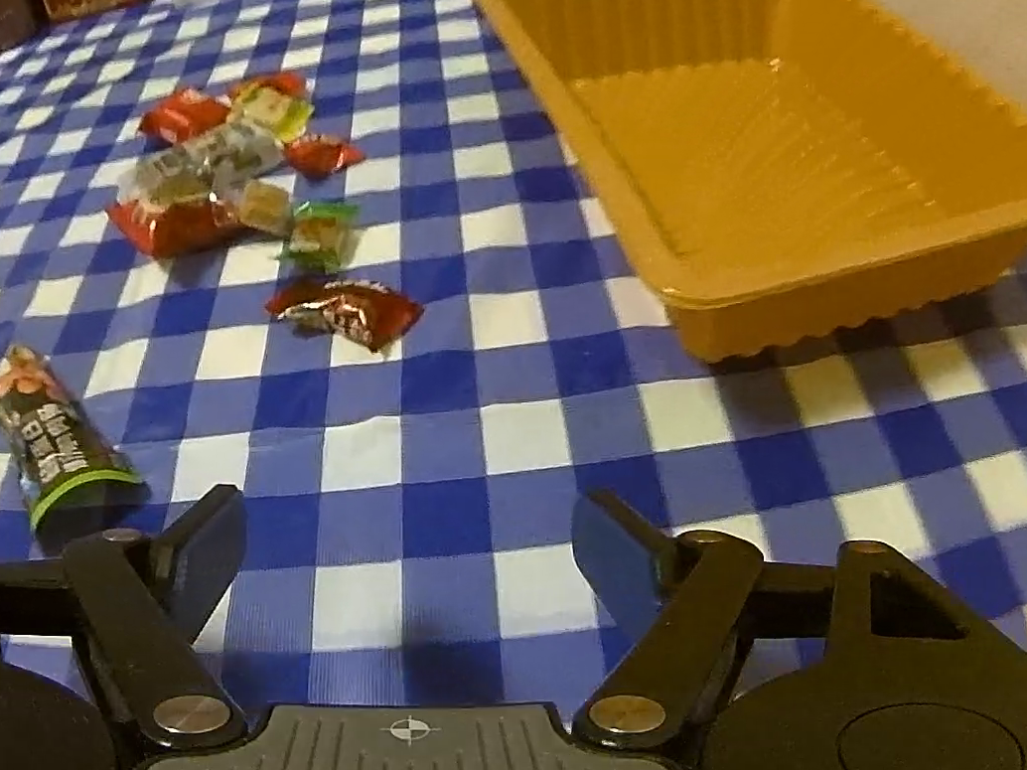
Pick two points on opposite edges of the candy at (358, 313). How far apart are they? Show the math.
Physical span ≈ 5.8 cm
Endpoints: (277, 291), (410, 328)
Span in pixels = √((410 − 277)² + (328 − 291)²) = 138 px
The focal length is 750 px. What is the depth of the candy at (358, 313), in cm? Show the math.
Distance from the camera = focal length × physical span / span in pixels = 750 × 5.8 / 138 = 31.5 cm
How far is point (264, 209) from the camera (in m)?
0.33
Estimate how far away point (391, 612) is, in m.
0.21
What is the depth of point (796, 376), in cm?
23.9
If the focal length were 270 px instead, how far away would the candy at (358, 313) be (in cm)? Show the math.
Distance from the camera = focal length × physical span / span in pixels = 270 × 5.8 / 138 = 11.3 cm
